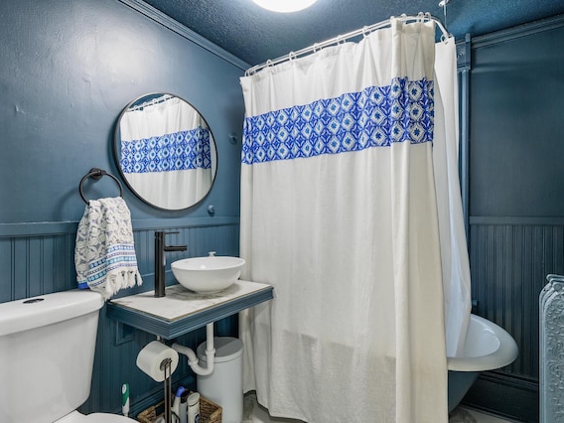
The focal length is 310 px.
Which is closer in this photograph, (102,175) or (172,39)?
(102,175)

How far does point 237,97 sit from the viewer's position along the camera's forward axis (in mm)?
2401

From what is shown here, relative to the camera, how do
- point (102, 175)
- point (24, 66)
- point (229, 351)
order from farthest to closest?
1. point (229, 351)
2. point (102, 175)
3. point (24, 66)

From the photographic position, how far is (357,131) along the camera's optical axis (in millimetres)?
1680

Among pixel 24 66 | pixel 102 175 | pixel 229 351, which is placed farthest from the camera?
pixel 229 351

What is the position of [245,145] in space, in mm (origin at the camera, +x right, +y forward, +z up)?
(-252, 2162, 461)

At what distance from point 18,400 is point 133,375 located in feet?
2.10

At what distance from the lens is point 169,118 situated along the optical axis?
191 cm

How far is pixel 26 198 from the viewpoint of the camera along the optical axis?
133cm

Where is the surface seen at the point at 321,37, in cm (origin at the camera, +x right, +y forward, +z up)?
(27, 211, 120)

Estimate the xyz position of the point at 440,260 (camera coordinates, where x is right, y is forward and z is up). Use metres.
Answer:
(0.75, 1.45, -0.23)

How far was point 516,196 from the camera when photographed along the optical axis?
1999mm

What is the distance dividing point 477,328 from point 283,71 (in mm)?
2019

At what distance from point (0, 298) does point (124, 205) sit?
58cm

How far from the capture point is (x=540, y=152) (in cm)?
194

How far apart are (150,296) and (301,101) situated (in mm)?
1416

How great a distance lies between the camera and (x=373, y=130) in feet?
5.27

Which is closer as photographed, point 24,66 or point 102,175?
point 24,66

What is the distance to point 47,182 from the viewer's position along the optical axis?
140 cm

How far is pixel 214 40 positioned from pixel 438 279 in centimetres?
205

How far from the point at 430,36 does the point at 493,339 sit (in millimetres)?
1663

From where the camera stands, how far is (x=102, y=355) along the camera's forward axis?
1.56 meters

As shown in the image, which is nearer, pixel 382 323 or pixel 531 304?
pixel 382 323
